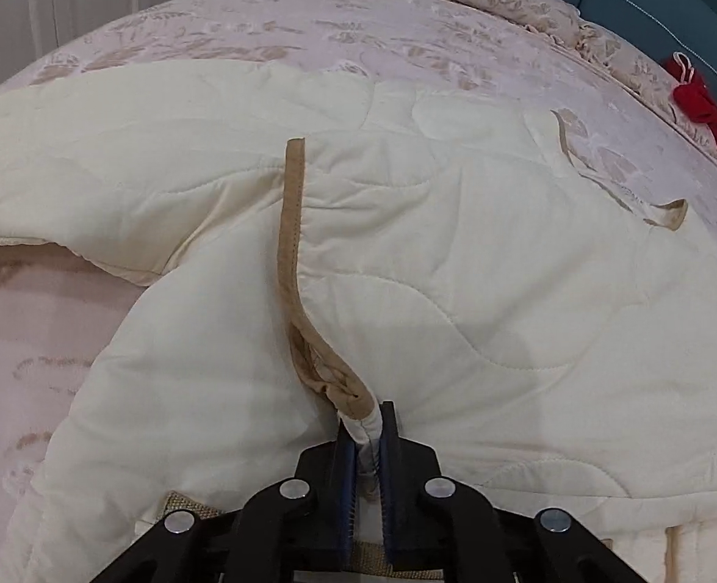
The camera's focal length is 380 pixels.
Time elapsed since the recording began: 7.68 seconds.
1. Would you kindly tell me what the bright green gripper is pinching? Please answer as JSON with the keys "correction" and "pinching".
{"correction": "The gripper is black, not bright green.", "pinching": "the trimmed edge of the garment"}
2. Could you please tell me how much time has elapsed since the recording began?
7.68 seconds have elapsed since the recording began.
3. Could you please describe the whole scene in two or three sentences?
A cream quilted garment with tan edging is spread out on a pink patterned cloth. A black two-fingered gripper at the bottom of the view is pinching part of its trimmed edge. A small red item and a teal surface are visible at the upper right.
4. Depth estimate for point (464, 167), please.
~18.2 centimetres
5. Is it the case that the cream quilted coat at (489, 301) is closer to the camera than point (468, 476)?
No
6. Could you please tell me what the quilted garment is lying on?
A pink patterned cloth
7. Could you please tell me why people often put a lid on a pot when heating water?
A lid keeps heat and steam in, so the water boils sooner.
